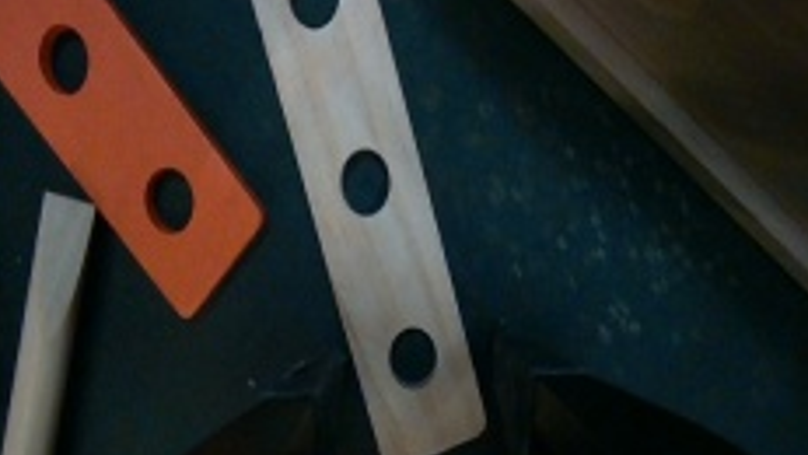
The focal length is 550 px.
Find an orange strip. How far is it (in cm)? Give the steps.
Position in the image: (85, 85)
Endpoints: (28, 116), (131, 38)
Span in the image = sqrt((131 - 28)^2 + (116 - 38)^2) = 129 px
Actual span ≈ 3.0 cm
Depth = focal length * actual span / span in the image = 550 * 3.0 / 129 = 12.8 cm
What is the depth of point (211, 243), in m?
0.136
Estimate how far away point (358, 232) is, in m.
0.138
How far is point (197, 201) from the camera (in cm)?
13.5
